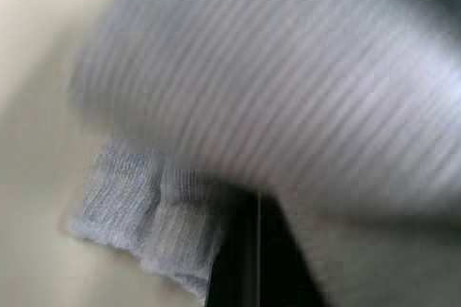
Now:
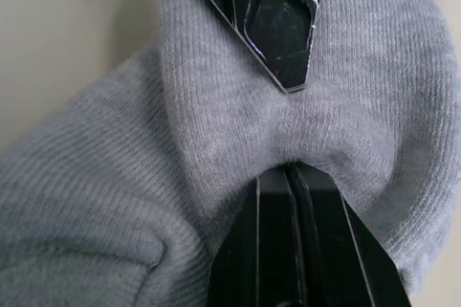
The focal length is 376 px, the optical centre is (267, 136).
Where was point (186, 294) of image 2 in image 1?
out of view
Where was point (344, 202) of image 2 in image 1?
out of view
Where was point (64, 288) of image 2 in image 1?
out of view
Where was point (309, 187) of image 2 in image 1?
out of view
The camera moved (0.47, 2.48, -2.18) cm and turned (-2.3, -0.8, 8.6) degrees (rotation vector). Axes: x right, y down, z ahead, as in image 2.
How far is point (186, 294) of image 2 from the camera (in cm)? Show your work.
Match in image 1: out of view, so can't triangulate
Estimated depth ≈ 7.6 cm
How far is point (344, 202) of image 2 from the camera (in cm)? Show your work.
Match in image 1: out of view, so can't triangulate
Estimated depth ≈ 7.2 cm
